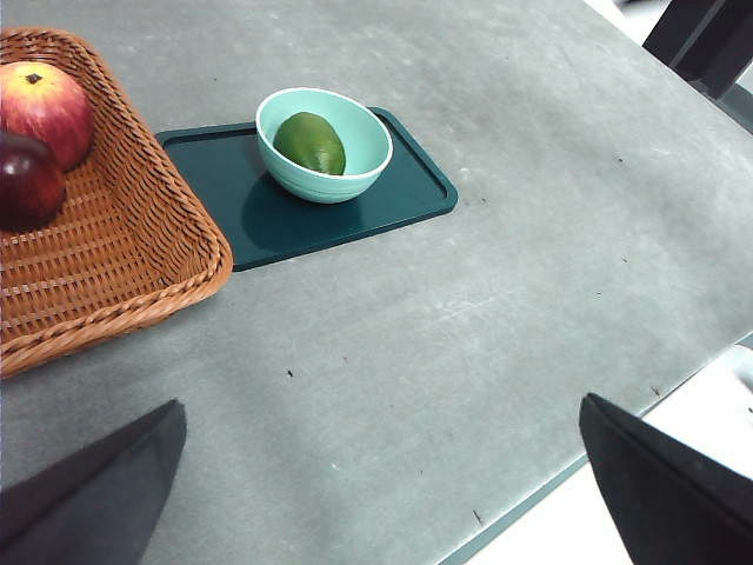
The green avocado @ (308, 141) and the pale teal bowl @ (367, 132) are 68 mm apart.
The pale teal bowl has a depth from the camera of 501 mm.
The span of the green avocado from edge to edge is 63 mm.
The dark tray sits 541 mm from the camera.
